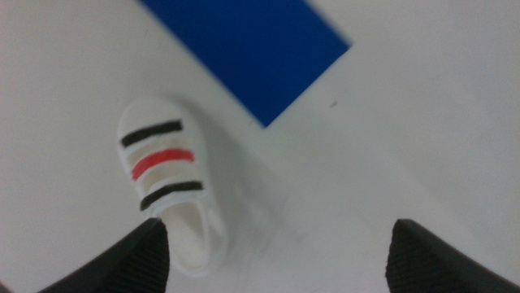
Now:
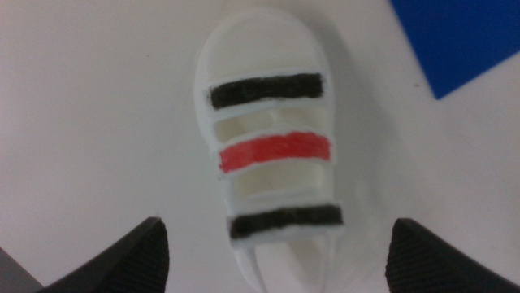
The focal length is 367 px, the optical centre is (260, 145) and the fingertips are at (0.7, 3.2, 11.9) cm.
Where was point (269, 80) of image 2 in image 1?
[152, 126]
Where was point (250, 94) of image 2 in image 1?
[143, 135]
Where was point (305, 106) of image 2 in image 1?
[177, 135]
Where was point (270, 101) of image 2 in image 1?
[154, 136]
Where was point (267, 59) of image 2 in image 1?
[155, 117]
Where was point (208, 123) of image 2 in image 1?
[125, 158]
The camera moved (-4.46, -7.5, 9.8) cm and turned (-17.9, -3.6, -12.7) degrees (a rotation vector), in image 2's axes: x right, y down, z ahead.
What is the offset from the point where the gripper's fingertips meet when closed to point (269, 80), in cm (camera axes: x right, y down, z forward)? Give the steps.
Same point in image 1: (152, 126)
Lens distortion: small
Without the rotation = (152, 126) rotated by (17.9, 3.6, 12.7) degrees = (190, -16)
Parallax in y = -16 − 80 = -96 px
Pixels from centre = -16 − 145 = -161 px
Depth = (focal length × move down − pixels from centre × move ahead) ÷ parallax = (367 × (-7.5) − (-161) × 9.8) ÷ (-96) = (-2752.5 − (-1577.8)) ÷ (-96) = -1174.7 ÷ (-96) = 12.2 cm
Right of the camera = (x − centre x) × depth ÷ focal length = (269 − 260) × 12.2 ÷ 367 = 0.3 cm
Down from the camera = (y − centre y) × depth ÷ focal length = (80 − 145) × 12.2 ÷ 367 = -2.2 cm
From the fingertips = (right, down, depth) − fingertips = (0.3, -2.2, 12.2) − (0.7, 3.2, 11.9) = (-0.4, -5.4, 0.3) cm
Between the fingers? no
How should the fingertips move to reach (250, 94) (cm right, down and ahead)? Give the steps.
Same point in image 1: (143, 135)
Lens distortion: small
Without the rotation = (143, 135) rotated by (17.9, 3.6, 12.7) degrees = (179, -8)
Parallax in y = -8 − 94 = -102 px
Pixels from centre = -8 − 145 = -153 px
Depth = (focal length × move down − pixels from centre × move ahead) ÷ parallax = (367 × (-7.5) − (-153) × 9.8) ÷ (-102) = (-2752.5 − (-1499.4)) ÷ (-102) = -1253.1 ÷ (-102) = 12.3 cm
Right of the camera = (x − centre x) × depth ÷ focal length = (250 − 260) × 12.3 ÷ 367 = -0.3 cm
Down from the camera = (y − centre y) × depth ÷ focal length = (94 − 145) × 12.3 ÷ 367 = -1.7 cm
From the fingertips = (right, down, depth) − fingertips = (-0.3, -1.7, 12.3) − (0.7, 3.2, 11.9) = (-1.0, -4.9, 0.4) cm
Between the fingers? no
